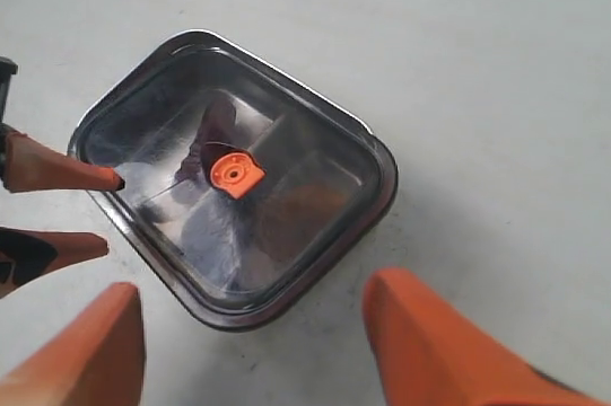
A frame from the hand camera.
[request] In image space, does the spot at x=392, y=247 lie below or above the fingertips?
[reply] In the camera image, the spot at x=392, y=247 is above the fingertips.
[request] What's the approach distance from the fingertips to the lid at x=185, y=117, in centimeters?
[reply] Around 38.5 cm to go.
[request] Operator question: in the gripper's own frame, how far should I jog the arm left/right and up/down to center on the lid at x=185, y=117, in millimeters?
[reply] You'd move 61 mm to the left and 57 mm down.
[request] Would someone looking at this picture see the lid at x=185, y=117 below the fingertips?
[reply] No.
